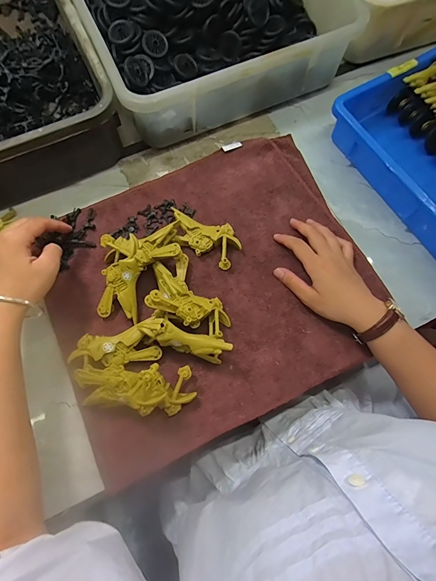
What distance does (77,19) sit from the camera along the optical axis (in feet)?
1.32

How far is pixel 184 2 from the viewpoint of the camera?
1.425 ft

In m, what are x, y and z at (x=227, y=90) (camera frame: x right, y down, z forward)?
(0.013, -0.270, 0.428)

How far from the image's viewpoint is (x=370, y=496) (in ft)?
0.69

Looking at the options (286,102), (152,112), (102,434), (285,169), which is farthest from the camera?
(286,102)

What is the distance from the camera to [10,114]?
0.44m

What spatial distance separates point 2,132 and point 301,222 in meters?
0.42

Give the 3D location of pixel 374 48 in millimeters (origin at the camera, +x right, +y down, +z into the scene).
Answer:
(245, -377, 494)

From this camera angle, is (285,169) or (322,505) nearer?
(322,505)

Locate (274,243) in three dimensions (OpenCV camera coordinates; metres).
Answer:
(0.075, -0.063, 0.422)

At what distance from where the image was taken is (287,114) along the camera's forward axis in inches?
19.51

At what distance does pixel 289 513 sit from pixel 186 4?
1.960ft

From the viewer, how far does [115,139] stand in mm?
437

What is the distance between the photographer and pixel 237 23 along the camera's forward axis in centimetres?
46.6

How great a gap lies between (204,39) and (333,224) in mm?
336

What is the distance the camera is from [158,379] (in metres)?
0.35

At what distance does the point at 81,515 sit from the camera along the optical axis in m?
0.41

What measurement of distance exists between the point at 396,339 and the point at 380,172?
22.5 cm

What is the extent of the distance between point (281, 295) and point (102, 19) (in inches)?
17.98

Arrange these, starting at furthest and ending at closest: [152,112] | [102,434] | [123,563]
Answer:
[152,112] > [102,434] > [123,563]

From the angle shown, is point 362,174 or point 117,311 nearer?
point 117,311

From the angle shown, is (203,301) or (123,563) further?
(203,301)

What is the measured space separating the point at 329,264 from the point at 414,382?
15.8 cm
